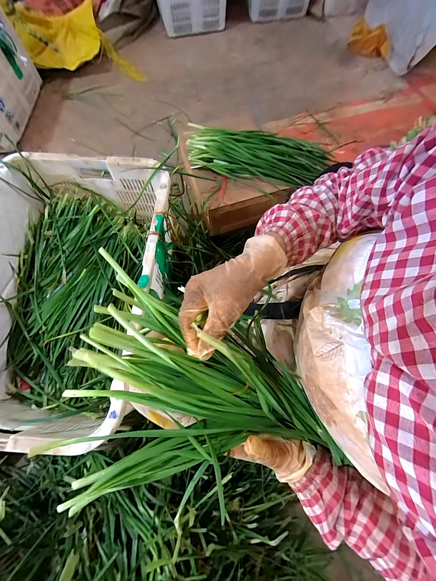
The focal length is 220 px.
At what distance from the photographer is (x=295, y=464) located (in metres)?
0.27

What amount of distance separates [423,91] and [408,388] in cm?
178.0

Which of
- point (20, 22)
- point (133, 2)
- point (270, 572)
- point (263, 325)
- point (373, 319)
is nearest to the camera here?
point (373, 319)

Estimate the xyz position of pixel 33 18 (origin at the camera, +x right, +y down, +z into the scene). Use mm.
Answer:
(-951, -1407, 1154)

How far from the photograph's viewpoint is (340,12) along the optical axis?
136.1 centimetres

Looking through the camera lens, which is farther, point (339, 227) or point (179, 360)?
point (339, 227)

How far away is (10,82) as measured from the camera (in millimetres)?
1053

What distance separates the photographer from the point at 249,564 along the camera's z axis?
19.54 inches

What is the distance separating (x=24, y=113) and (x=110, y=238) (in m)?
1.05

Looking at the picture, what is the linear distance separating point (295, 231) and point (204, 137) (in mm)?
540

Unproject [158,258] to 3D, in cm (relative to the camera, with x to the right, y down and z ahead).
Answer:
(-14.4, -7.8, 53.3)

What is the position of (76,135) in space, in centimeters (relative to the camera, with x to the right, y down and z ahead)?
(-71.5, -78.9, 112.4)

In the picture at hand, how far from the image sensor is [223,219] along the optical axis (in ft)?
2.27

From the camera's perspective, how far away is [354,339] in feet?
0.70

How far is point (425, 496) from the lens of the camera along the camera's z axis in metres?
0.13

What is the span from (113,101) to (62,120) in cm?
30.1

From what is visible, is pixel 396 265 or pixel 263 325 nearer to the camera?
pixel 396 265

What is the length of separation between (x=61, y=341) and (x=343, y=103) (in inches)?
65.13

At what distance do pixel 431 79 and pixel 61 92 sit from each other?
6.758 feet

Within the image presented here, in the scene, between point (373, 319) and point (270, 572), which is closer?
point (373, 319)

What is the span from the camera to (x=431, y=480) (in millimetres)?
127

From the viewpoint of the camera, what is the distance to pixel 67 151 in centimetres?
114.0

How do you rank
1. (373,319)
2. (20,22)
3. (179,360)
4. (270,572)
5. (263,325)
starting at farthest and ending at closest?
(20,22) → (270,572) → (263,325) → (179,360) → (373,319)
